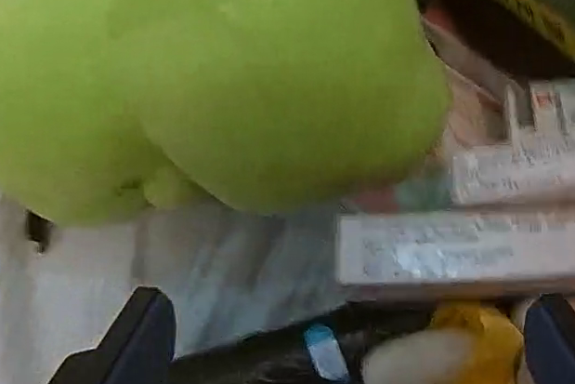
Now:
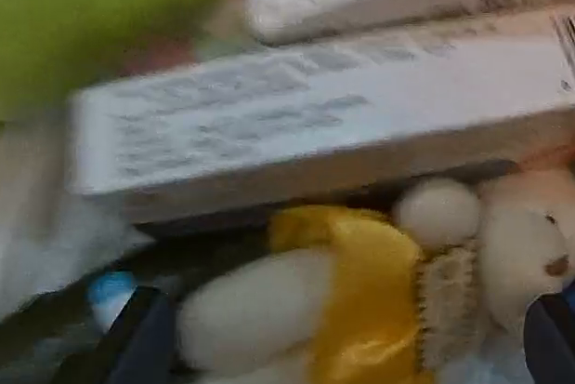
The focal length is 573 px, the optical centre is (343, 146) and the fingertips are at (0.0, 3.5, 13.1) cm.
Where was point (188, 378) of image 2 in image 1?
out of view
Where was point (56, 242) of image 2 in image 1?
[257, 293]
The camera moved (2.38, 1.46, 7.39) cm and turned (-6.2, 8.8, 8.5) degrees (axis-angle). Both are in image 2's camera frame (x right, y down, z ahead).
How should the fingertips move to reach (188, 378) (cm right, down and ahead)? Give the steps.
Same point in image 1: out of view, so can't triangulate
Depth by eye ~ 13.7 cm
Right of the camera ~ -4.1 cm
Down from the camera ~ 6.1 cm
Offset = (right, down, depth) - fingertips = (-4.1, 6.1, 13.7) - (0.0, 3.5, 13.1) = (-4.1, 2.6, 0.6) cm
Would the fingertips close on that exact spot? no
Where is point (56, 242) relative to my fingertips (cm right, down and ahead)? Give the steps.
Same point in image 1: (257, 293)
Lens distortion: too large to triangulate
Depth by eye ~ 15.9 cm
Right of the camera ~ -8.9 cm
Down from the camera ~ 3.0 cm
Offset = (right, down, depth) - fingertips = (-8.9, 3.0, 15.9) - (0.0, 3.5, 13.1) = (-8.9, -0.5, 2.8) cm
Would the fingertips close on that exact spot? no
